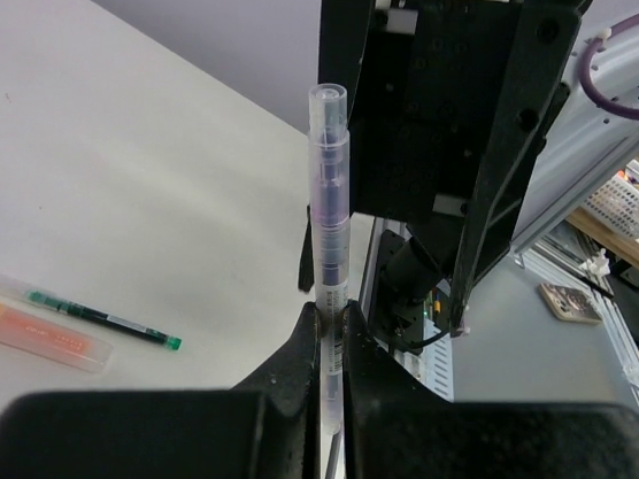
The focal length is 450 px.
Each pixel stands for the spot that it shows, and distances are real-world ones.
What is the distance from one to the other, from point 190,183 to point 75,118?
13.4cm

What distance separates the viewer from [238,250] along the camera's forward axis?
1.566 feet

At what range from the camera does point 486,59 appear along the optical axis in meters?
0.179

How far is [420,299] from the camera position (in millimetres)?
541

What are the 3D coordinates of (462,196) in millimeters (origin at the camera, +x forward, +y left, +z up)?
(209, -67, 20)

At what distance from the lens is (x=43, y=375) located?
30.4 cm

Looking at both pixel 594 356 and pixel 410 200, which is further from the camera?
pixel 594 356

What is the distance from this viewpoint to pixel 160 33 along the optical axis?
0.750 meters

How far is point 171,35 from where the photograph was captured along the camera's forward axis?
0.746m

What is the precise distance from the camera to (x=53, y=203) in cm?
40.2

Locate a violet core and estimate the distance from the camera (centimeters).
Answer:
(330, 198), 11.4 centimeters

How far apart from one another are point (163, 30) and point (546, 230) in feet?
2.431

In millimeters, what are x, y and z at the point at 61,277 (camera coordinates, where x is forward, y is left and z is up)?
(359, 203, -30)

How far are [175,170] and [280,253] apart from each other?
15.1cm

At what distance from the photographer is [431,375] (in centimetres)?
49.0

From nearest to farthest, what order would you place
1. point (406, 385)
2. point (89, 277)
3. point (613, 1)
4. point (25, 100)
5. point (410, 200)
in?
point (406, 385), point (410, 200), point (89, 277), point (25, 100), point (613, 1)

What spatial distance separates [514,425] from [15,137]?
0.511 metres

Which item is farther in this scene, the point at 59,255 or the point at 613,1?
the point at 613,1
